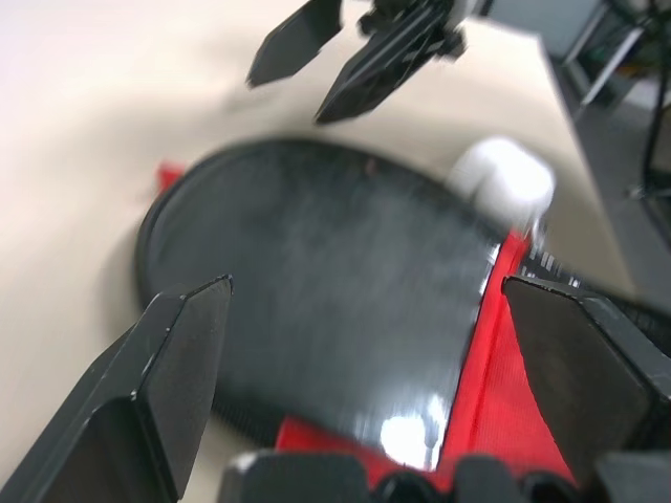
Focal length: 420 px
[request] The spot at pixel 415,214 and the spot at pixel 212,104: which one is nearer to the camera?
[reply] It looks like the spot at pixel 415,214 is nearer.
[request] The spot at pixel 330,407 or the spot at pixel 477,364: which one is farther away from the camera?
[reply] The spot at pixel 477,364 is more distant.
[request] Going by depth from the camera, is the spot at pixel 473,236 the nearer one relative to the spot at pixel 108,369? Write 1 for yes and 0 for no.
[reply] 0
[request] 30 cm: is the spot at pixel 232,263 farther than that from the camera? Write 1 for yes and 0 for no.
[reply] 0
[request] Not the pixel distance, the real one: how far is the spot at pixel 108,369 from the spot at pixel 473,236?
[reply] That's roughly 19.7 cm.
